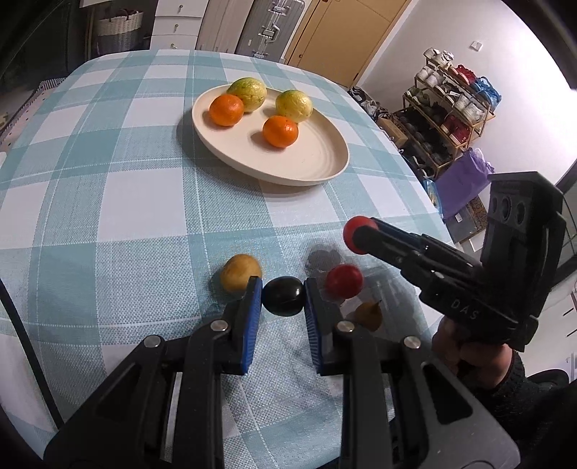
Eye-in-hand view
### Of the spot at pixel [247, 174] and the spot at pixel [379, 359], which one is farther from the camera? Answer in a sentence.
The spot at pixel [247, 174] is deeper.

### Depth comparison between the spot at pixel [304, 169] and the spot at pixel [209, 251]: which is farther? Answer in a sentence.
The more distant is the spot at pixel [304, 169].

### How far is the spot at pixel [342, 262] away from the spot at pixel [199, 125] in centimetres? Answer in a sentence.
My estimate is 24.1 cm.

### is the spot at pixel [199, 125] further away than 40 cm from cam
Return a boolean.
False

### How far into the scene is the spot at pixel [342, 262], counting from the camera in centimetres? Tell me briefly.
Close to 23.4 cm.

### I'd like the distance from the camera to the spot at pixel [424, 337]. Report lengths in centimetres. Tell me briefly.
Maybe 22.1 cm.

